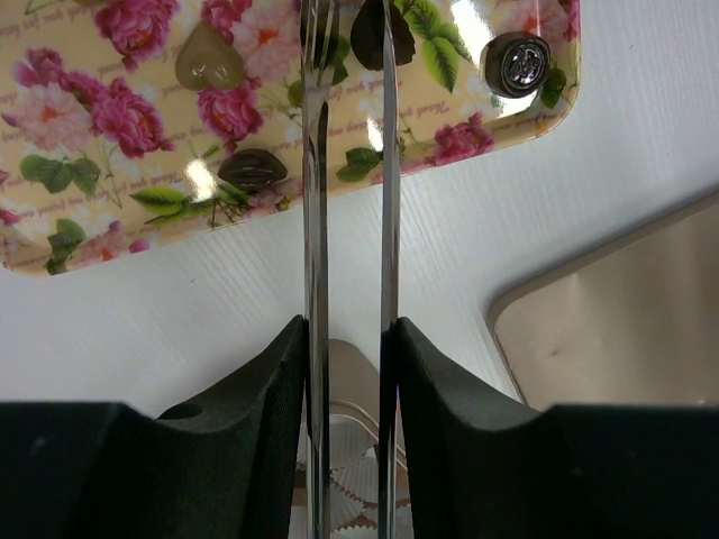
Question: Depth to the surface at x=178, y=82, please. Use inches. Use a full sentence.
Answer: From the viewpoint of this photo, the surface at x=178, y=82 is 7.8 in away.

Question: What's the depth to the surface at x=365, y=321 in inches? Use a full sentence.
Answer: As far as I can tell, the surface at x=365, y=321 is 10.5 in from the camera.

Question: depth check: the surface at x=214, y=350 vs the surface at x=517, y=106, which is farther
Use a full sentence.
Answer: Of the surface at x=214, y=350 and the surface at x=517, y=106, the one with the larger depth is the surface at x=214, y=350.

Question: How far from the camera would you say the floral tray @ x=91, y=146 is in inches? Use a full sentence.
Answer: From the viewpoint of this photo, the floral tray @ x=91, y=146 is 8.2 in away.

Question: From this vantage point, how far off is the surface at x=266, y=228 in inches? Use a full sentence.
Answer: Looking through the camera, the surface at x=266, y=228 is about 9.3 in away.

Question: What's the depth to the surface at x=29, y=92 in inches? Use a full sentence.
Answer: The surface at x=29, y=92 lies at roughly 7.7 in from the camera.

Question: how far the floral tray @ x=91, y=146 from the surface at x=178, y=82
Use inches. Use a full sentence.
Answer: The segment joining the floral tray @ x=91, y=146 and the surface at x=178, y=82 has a length of 2.1 in.

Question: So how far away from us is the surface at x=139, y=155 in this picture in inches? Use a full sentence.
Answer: The estimated depth of the surface at x=139, y=155 from the camera is 8.3 in.

